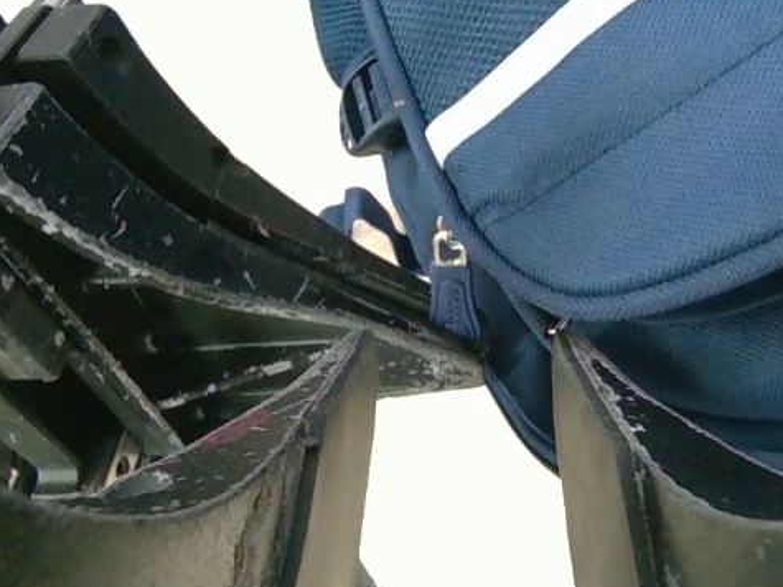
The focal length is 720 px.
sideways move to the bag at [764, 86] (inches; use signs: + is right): 2
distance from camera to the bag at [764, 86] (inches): 4
